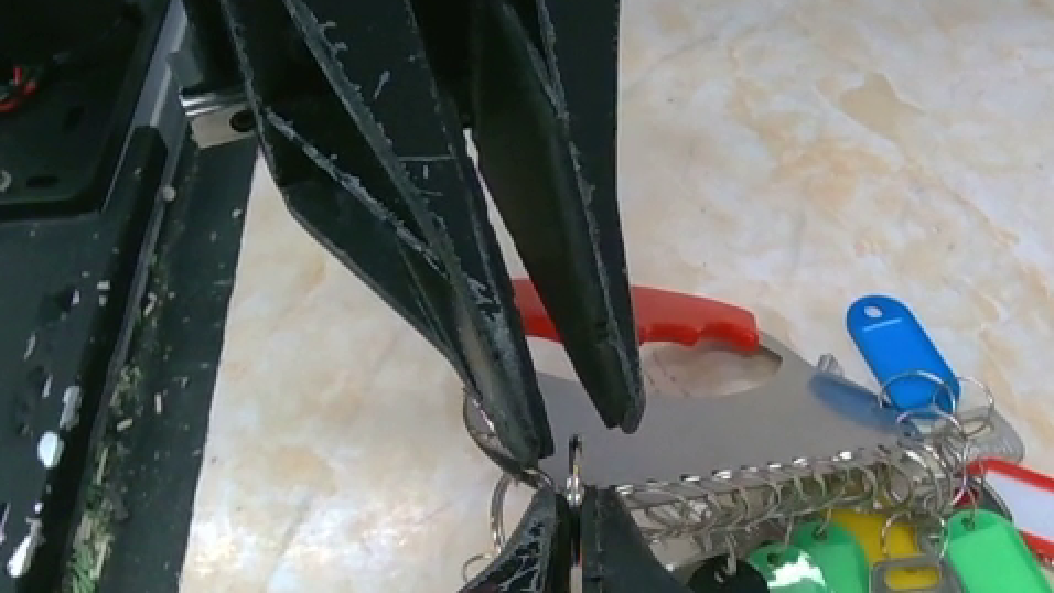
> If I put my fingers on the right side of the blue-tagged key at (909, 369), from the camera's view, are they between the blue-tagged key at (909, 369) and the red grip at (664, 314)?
no
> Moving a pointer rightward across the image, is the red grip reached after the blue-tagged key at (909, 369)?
no
